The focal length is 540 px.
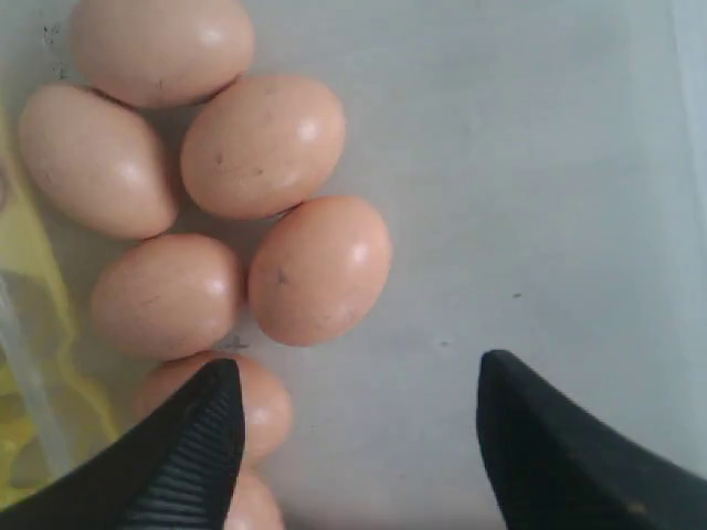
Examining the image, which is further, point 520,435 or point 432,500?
point 432,500

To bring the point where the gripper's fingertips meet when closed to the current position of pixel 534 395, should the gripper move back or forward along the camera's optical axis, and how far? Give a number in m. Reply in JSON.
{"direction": "back", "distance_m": 0.026}

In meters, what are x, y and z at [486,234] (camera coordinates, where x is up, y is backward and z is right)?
(0.003, -0.205, 0.051)

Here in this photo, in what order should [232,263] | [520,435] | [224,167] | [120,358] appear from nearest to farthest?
1. [520,435]
2. [224,167]
3. [232,263]
4. [120,358]

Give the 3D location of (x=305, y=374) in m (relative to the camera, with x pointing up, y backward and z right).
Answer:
(-0.054, -0.224, -0.019)

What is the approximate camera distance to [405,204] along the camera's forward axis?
0.21 metres

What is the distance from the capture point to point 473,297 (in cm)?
21.0

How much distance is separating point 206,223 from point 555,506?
0.17 metres

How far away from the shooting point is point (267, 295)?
17.3 cm

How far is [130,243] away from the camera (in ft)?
0.71

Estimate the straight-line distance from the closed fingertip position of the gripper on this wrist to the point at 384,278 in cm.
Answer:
6.4

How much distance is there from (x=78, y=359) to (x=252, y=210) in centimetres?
9.9

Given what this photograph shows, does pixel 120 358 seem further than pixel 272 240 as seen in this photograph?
Yes

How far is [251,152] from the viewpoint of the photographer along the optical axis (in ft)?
0.54

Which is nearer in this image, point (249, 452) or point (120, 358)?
point (249, 452)

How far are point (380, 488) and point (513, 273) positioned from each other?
0.11 metres

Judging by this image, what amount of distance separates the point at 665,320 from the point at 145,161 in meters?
0.19

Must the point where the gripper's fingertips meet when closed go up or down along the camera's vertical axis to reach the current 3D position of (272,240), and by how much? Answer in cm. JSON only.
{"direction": "up", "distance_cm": 3.5}

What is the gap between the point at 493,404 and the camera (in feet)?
0.35

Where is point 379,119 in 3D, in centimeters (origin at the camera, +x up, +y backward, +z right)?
(4.6, -20.2, 1.0)

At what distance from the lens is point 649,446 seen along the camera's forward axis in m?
0.21

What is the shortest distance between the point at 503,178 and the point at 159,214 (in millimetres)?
123

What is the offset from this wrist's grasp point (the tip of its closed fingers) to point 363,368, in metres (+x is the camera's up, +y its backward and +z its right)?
(-0.017, -0.100, 0.004)

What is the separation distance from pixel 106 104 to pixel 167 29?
34 millimetres

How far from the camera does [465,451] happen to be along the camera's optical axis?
0.22 metres

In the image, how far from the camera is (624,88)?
193 millimetres

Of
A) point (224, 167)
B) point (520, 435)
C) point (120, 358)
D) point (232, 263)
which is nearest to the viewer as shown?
point (520, 435)
